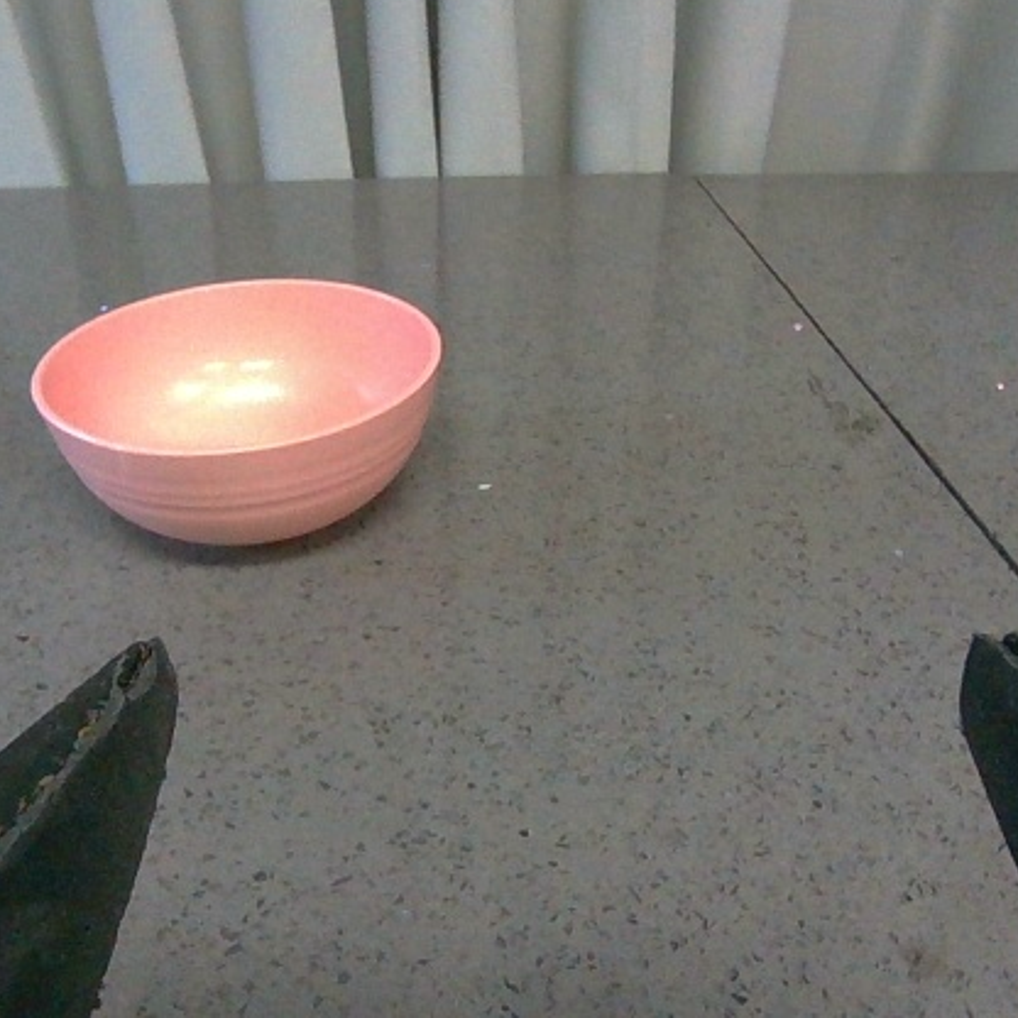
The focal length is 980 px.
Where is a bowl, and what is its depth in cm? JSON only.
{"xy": [245, 412], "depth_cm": 39.3}
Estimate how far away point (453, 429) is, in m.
0.395
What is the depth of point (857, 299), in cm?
51.1
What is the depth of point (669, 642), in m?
0.284
